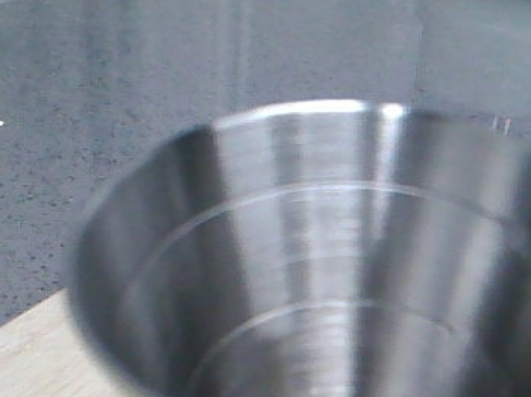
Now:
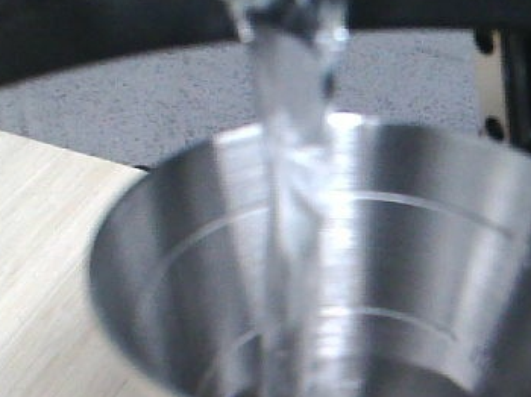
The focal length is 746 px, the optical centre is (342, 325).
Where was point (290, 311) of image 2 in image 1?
moved
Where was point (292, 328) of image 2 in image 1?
moved
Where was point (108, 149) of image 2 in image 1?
hidden
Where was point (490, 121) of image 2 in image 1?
moved
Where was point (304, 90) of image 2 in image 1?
moved
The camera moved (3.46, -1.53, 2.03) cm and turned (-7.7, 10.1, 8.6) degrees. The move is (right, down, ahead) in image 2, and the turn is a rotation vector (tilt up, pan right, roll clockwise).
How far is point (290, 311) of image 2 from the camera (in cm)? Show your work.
In image 1: it moved, so can't triangulate
Depth: about 11.8 cm
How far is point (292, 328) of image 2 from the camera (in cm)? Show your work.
In image 1: it moved, so can't triangulate
Depth: about 12.0 cm
